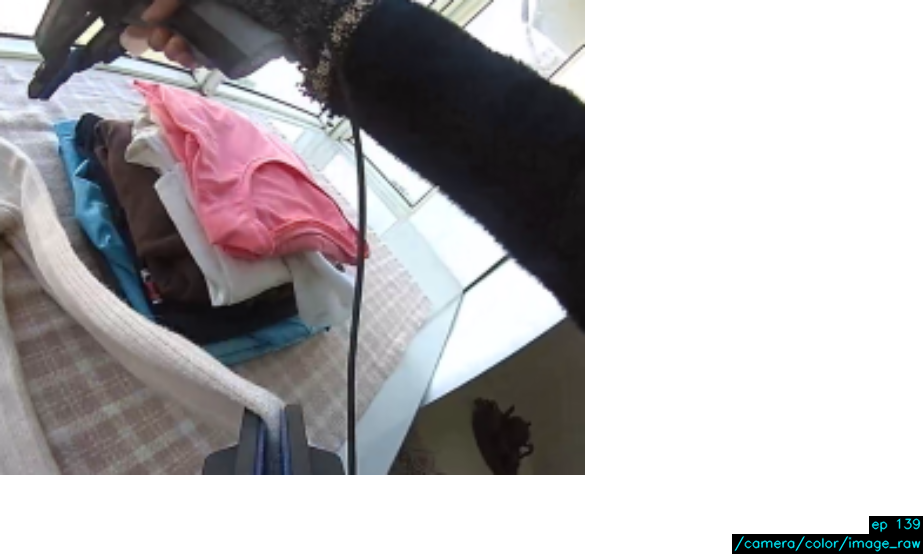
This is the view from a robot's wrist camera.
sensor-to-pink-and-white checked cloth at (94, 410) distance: 223mm.
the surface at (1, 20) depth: 448mm.
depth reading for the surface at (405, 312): 756mm.
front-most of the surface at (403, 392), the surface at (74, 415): The surface at (74, 415).
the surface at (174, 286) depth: 305mm.
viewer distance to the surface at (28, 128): 354mm.
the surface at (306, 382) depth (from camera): 402mm.
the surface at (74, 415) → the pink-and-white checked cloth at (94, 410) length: 15mm.
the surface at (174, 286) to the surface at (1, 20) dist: 541mm.
